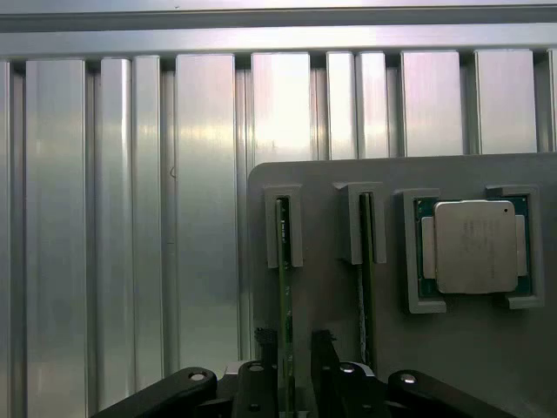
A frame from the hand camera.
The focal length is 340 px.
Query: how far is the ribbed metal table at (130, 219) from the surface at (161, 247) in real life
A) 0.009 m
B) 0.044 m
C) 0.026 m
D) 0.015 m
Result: C)
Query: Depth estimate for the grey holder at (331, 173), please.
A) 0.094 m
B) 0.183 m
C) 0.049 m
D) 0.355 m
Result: B)
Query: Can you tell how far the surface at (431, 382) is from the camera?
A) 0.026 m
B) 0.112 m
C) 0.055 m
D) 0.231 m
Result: B)
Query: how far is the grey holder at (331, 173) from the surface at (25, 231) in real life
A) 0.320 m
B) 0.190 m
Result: B)
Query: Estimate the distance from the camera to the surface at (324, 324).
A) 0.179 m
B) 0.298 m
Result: A)
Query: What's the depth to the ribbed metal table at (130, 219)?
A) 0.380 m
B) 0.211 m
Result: B)
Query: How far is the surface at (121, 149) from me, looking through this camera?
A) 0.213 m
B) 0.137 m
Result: A)
